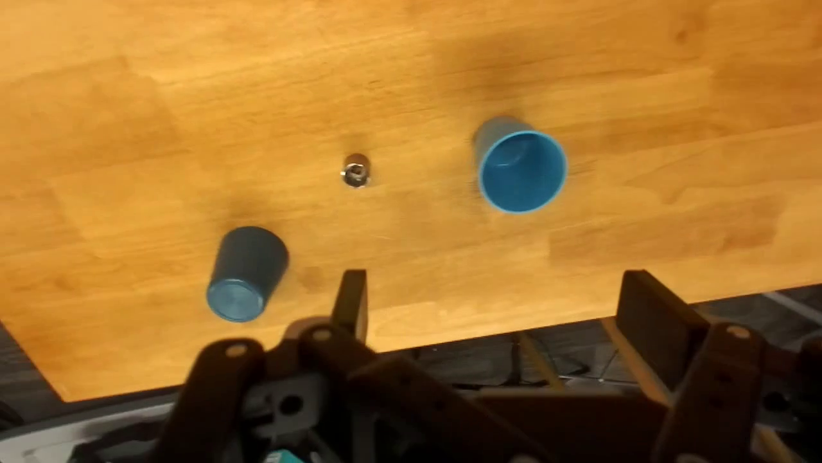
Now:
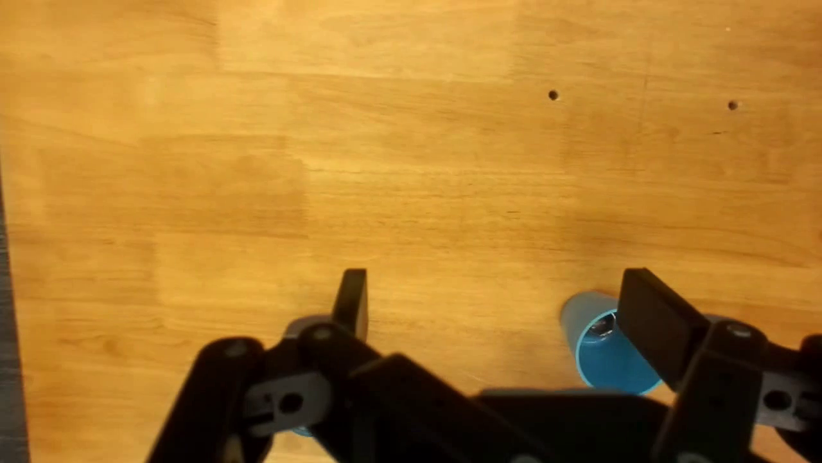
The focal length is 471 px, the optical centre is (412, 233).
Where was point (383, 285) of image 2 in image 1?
[276, 178]
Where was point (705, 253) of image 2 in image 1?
[567, 80]
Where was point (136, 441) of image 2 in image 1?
[121, 347]
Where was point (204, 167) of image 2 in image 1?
[60, 106]
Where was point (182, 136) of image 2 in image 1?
[21, 79]
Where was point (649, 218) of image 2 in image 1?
[507, 58]
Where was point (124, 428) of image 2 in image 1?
[107, 340]
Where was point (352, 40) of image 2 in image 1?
out of view
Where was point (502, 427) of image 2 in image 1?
on the gripper
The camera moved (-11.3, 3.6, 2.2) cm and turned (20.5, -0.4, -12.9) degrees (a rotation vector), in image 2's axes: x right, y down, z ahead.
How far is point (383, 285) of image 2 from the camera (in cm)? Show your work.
Match in image 1: (276, 178)
Lens distortion: small
Without the rotation = (276, 178) rotated by (-20.5, 0.4, 12.9) degrees = (275, 318)
Shift in x = 275 - 383 = -108 px
Pixels from centre = 275 - 412 = -137 px
Depth = (focal length * move right - pixels from centre * move ahead) / shift = (471 * (-11.3) - (-137) * 2.2) / (-108) = (-5322.3 - (-301.4)) / (-108) = -5020.9 / (-108) = 46.5 cm
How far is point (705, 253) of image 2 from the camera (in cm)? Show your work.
Match in image 1: (567, 80)
Lens distortion: small
Without the rotation = (567, 80) rotated by (-20.5, 0.4, 12.9) degrees = (576, 289)
Shift in x = 576 - 705 = -129 px
Pixels from centre = 576 - 412 = 164 px
Depth = (focal length * move right - pixels from centre * move ahead) / shift = (471 * (-11.3) - 164 * 2.2) / (-129) = (-5322.3 - 360.8) / (-129) = -5683.1 / (-129) = 44.1 cm
